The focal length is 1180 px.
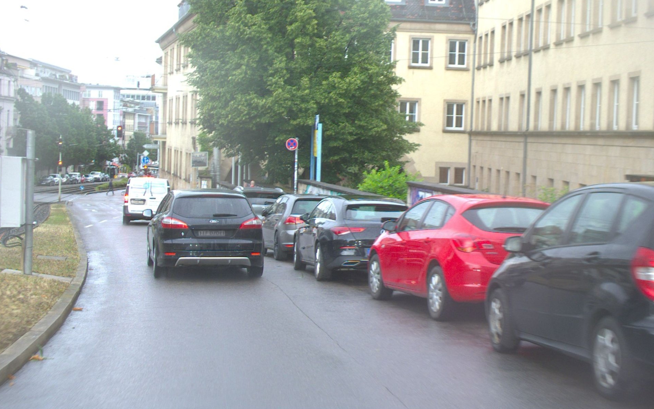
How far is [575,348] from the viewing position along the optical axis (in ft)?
30.8

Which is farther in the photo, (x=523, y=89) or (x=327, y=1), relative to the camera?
(x=523, y=89)

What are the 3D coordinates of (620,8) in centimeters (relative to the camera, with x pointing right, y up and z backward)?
(1074, 711, -4297)

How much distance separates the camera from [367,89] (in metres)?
46.9

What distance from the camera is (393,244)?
1580cm

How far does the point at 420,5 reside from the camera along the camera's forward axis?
239ft

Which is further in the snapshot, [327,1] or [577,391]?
[327,1]

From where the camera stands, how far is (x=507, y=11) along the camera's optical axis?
216 feet

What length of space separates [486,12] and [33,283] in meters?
59.6

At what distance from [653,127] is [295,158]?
49.5 feet

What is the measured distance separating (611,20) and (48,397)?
39.6m

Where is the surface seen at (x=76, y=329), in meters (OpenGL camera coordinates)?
(-2.67, -1.33, -12.52)

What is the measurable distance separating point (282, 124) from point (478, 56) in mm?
29005

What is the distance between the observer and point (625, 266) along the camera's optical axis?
848cm

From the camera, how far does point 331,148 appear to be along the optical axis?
42912 mm

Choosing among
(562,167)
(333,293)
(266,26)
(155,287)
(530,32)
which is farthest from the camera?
(530,32)

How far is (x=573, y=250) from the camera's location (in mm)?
9503

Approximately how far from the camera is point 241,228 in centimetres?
1835

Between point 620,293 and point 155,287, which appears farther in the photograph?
point 155,287

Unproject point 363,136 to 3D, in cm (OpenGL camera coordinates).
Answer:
(145, 267, -4646)

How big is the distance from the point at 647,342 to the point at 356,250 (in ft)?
34.2

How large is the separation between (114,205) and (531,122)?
23.2 metres

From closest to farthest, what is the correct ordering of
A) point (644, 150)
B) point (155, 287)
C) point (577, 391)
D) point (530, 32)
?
point (577, 391)
point (155, 287)
point (644, 150)
point (530, 32)
